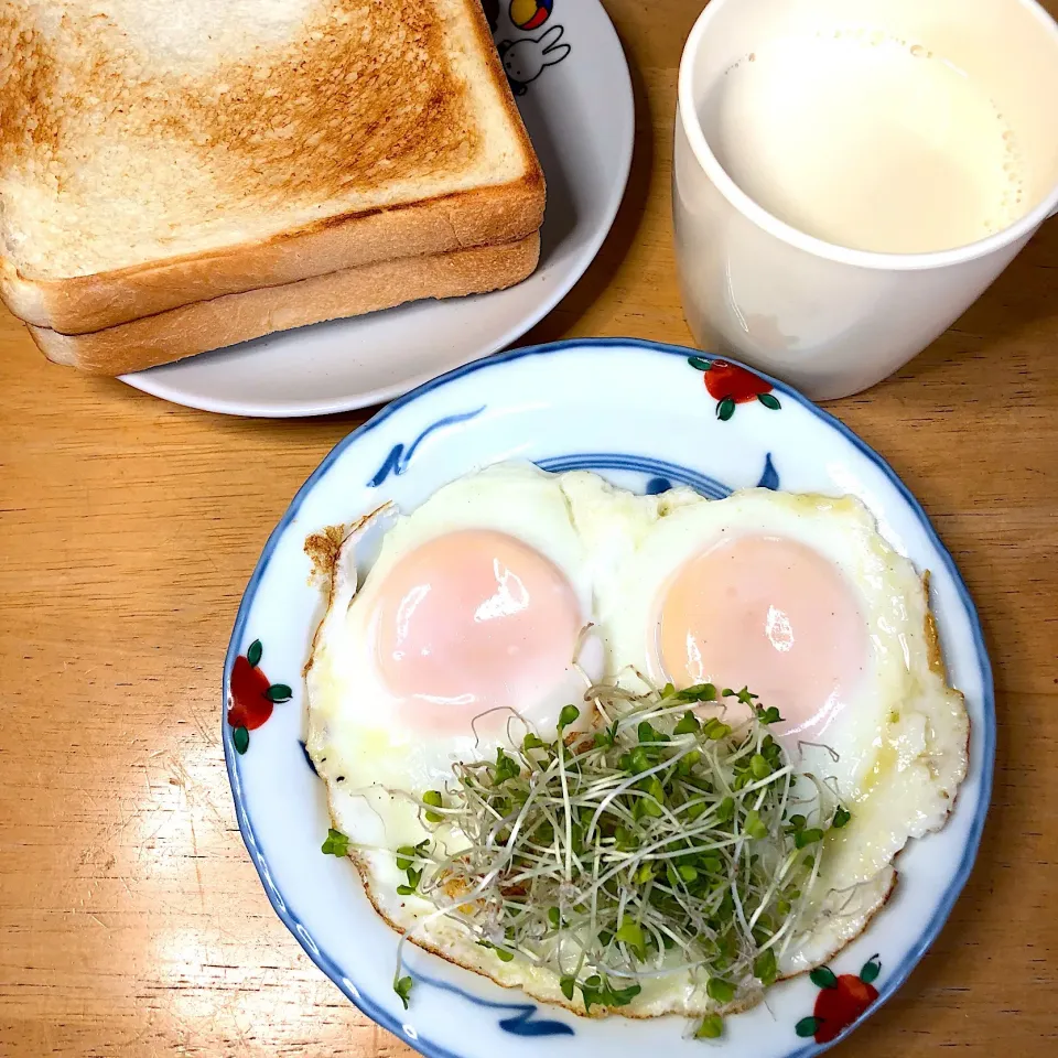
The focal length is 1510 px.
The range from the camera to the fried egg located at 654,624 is 334 millimeters.
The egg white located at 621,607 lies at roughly 336 millimeters from the camera.
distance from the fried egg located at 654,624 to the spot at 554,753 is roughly 36 millimeters
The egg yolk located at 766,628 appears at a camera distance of 330 millimeters.
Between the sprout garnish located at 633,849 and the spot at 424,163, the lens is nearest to the sprout garnish located at 633,849.
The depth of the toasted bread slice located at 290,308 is 363 millimeters.
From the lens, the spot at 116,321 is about 352 millimeters away.
